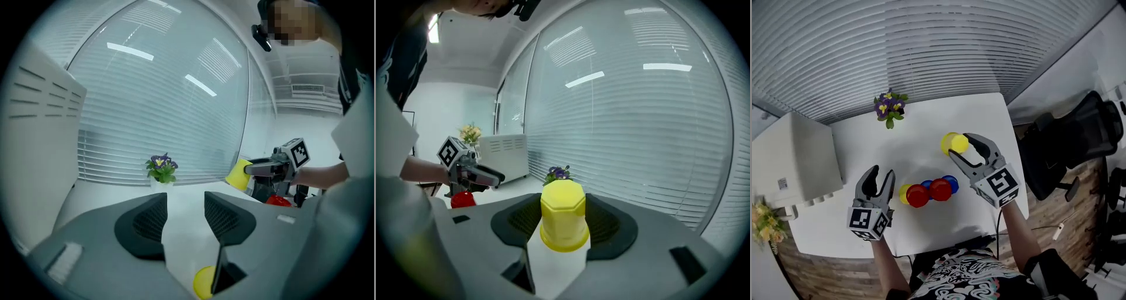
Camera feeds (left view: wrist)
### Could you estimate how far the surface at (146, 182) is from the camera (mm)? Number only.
337

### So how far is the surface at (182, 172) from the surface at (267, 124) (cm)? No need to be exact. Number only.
169

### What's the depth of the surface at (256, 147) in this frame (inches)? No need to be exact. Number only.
38

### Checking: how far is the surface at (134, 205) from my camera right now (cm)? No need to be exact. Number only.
6

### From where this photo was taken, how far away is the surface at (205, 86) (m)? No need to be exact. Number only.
0.41

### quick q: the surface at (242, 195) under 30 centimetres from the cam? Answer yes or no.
no

